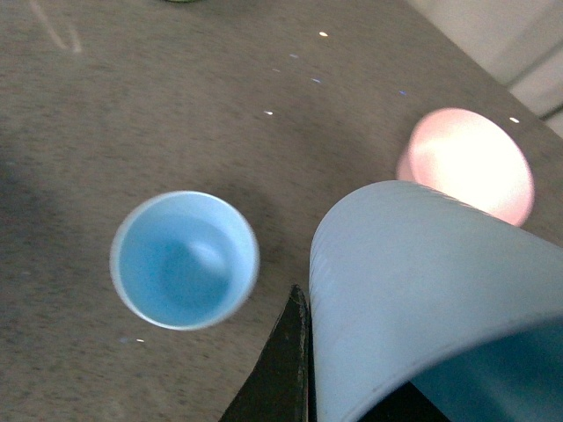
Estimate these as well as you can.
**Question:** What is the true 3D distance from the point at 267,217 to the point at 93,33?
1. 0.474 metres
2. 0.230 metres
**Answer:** 2

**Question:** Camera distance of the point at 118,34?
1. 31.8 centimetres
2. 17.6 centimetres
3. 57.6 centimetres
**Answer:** 1

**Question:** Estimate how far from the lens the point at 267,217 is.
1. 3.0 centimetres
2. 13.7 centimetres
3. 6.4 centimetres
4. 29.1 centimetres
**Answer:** 4

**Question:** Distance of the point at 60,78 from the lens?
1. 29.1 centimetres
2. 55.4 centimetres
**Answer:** 1

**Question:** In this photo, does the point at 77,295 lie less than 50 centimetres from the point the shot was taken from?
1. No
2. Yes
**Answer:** 2

